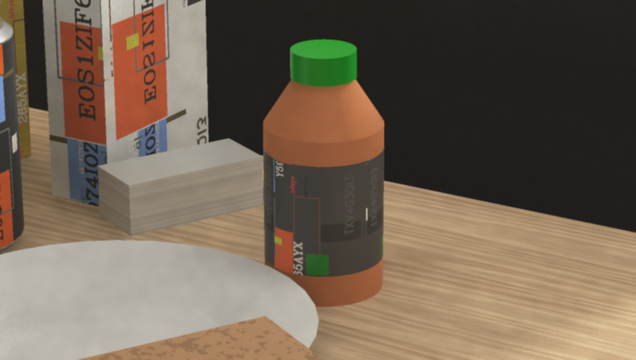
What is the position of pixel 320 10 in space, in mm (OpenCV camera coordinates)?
(2, -110, 1349)

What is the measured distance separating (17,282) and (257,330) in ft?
0.612

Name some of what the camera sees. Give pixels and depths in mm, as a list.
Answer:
- block [180,186]: 1041 mm

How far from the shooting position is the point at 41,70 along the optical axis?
149.0 centimetres

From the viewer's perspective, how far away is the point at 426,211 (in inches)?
41.93

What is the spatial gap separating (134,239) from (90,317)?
10.3 cm

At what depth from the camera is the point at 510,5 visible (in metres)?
1.275

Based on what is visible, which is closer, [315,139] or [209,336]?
[209,336]

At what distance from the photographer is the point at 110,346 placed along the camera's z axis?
0.904 meters

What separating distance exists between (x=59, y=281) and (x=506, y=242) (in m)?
0.222

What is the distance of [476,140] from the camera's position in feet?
4.320

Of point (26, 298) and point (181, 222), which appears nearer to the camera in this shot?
point (26, 298)

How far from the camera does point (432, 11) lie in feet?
4.282

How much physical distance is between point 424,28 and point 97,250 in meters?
0.393

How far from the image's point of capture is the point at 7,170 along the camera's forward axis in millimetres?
1000

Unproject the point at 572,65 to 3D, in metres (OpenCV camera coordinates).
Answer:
(0.155, -0.069, 1.265)

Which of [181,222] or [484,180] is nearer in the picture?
[181,222]

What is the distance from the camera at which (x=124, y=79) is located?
1059 millimetres
